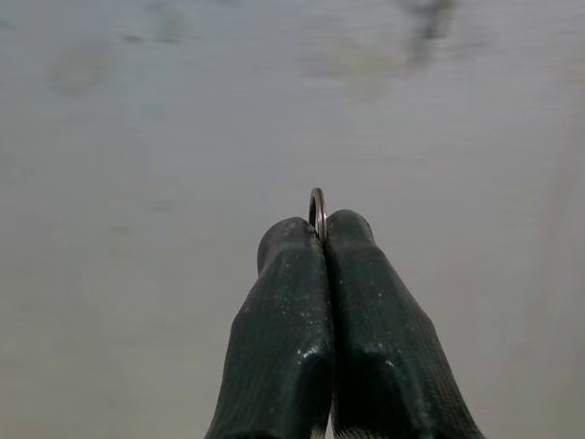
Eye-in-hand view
Query: Depth of point (485, 35) from the viewer in cm?
Result: Around 36.0 centimeters.
Query: Depth reading at point (369, 8) in cm?
Result: Around 35.4 centimeters.
Query: Tell me how far it is between point (493, 86) and point (427, 73). Measure in cm.
Result: Around 6.8 centimeters.
